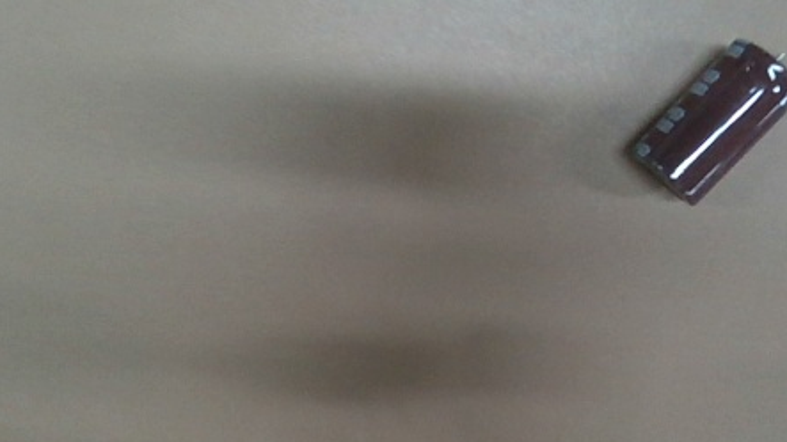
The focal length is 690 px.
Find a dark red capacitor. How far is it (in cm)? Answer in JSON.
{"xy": [745, 89], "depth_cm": 22.7}
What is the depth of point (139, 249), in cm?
26.8
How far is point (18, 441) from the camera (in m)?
0.294
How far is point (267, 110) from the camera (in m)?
0.253
